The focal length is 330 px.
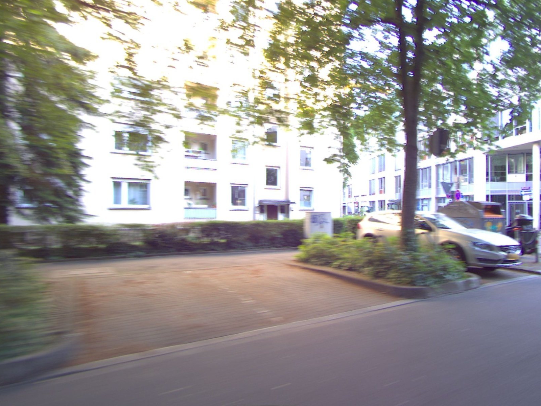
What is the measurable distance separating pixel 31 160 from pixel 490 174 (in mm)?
34383

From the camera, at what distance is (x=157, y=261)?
29.2ft

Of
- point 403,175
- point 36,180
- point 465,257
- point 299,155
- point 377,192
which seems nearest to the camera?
point 403,175

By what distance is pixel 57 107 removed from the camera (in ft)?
27.6

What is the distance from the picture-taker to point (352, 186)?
191ft

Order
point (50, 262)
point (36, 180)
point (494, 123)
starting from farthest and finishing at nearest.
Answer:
point (36, 180)
point (494, 123)
point (50, 262)

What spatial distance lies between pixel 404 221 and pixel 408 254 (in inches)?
26.7

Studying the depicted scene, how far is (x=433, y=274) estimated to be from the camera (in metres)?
6.51

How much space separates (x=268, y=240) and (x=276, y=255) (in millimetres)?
2424

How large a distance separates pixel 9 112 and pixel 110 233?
5085mm

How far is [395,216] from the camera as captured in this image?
7522 mm

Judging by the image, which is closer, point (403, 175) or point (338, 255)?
point (403, 175)

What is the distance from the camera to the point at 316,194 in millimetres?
23817

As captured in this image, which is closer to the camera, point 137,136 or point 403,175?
point 403,175

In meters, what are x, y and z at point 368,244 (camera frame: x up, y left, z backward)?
(-0.88, -2.15, -7.31)

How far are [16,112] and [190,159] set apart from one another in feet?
30.7

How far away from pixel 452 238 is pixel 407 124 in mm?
3000

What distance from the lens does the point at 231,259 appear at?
9.47 meters

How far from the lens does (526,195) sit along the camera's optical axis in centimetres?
2348

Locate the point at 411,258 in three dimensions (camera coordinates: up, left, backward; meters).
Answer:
(-1.14, -3.00, -7.08)

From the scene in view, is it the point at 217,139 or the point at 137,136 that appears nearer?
the point at 137,136

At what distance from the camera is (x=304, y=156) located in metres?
26.3

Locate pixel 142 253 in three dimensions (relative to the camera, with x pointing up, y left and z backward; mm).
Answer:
(-1475, 3871, -10051)
